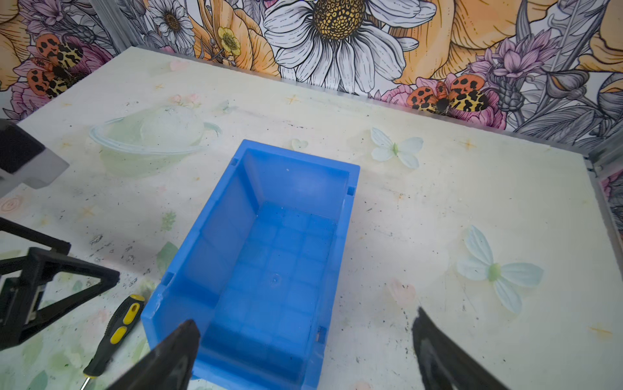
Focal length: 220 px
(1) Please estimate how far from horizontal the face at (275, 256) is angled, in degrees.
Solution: 2
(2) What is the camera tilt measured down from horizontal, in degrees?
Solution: 56
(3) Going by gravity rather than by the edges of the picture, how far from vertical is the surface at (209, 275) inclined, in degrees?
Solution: 1
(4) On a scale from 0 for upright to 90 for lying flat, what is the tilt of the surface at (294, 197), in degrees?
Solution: 2
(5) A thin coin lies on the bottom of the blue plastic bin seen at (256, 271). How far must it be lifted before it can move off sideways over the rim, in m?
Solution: 0.11
